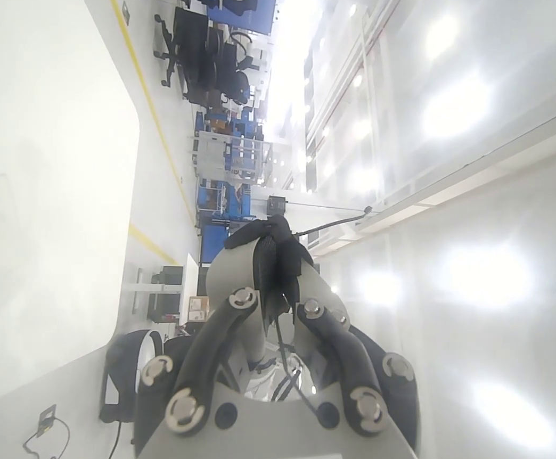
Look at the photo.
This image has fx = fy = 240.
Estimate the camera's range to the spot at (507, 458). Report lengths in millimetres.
2989 millimetres.
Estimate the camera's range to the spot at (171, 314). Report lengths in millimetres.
3060 millimetres.
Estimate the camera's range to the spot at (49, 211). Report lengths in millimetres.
355 millimetres.
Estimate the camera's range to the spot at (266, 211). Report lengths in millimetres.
6555 millimetres.
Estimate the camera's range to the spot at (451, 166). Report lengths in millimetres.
4243 millimetres.
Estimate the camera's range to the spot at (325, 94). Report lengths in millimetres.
6840 millimetres.
